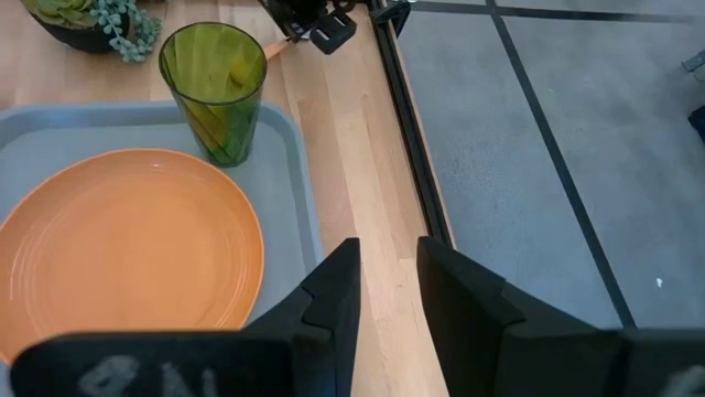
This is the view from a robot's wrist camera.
Depth estimate for the surface at (x=147, y=107), please.
1. 0.431 m
2. 0.892 m
=> 1. 0.431 m
I'm wondering how far the surface at (x=304, y=236) is from the surface at (x=72, y=319).
1. 0.451 m
2. 0.244 m
=> 2. 0.244 m
What is the distance between the camera and the surface at (x=72, y=319)?
1. 0.195 m
2. 0.344 m
3. 0.063 m
4. 0.111 m
=> 2. 0.344 m
